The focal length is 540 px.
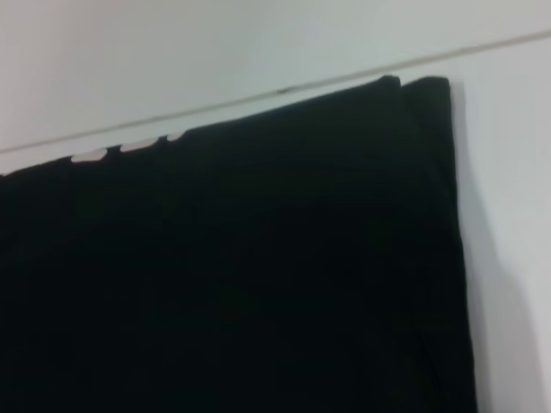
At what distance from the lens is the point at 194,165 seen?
1.206 feet

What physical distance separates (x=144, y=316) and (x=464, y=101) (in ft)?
0.715

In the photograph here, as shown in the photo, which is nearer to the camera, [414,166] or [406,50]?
[414,166]

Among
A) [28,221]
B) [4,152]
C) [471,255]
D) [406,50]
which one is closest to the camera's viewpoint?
[471,255]

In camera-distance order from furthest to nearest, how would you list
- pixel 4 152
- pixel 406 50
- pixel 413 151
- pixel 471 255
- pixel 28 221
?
pixel 4 152 → pixel 28 221 → pixel 406 50 → pixel 413 151 → pixel 471 255

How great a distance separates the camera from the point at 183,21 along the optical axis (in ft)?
1.643

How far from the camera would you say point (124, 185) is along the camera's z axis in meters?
0.393

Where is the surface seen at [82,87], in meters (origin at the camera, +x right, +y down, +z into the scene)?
(-0.180, -0.111, 0.513)

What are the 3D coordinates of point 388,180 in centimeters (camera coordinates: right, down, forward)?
(6.1, -1.4, 29.1)

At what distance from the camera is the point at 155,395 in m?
0.282

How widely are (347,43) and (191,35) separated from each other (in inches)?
6.43

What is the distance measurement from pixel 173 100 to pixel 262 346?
0.777ft

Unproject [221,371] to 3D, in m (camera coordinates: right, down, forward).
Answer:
(-0.027, 0.082, 0.273)

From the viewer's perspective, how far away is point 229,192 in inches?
13.41

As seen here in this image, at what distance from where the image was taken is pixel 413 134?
11.85 inches

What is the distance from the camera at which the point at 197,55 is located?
1.500 ft

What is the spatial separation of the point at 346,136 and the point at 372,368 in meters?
0.140

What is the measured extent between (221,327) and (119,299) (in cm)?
8.0

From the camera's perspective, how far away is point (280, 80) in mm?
388

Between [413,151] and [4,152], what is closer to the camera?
[413,151]

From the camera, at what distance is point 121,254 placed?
35.2 centimetres

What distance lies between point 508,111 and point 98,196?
0.279 m

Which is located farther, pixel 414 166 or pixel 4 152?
pixel 4 152
